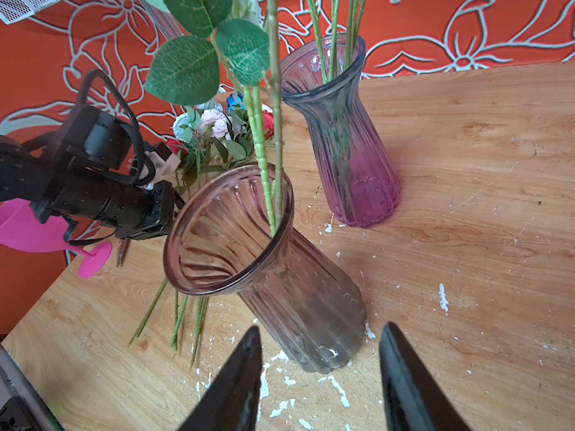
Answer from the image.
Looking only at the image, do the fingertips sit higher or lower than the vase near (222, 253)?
lower
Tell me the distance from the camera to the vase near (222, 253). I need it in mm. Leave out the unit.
222
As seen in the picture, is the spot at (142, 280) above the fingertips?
yes
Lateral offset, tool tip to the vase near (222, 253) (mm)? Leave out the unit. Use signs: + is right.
-82
